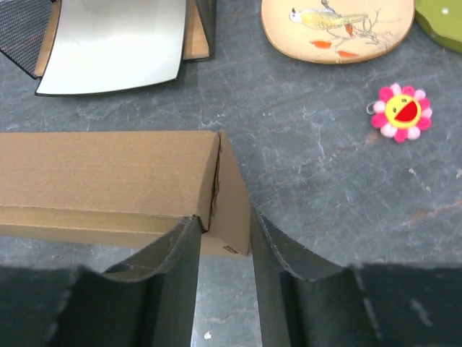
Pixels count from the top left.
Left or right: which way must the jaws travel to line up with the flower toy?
From the hand's current position, the flower toy is to the right.
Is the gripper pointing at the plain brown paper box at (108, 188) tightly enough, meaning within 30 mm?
No.
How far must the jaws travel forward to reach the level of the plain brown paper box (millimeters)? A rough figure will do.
The approach-axis offset between the TCP and the plain brown paper box is 10 mm.
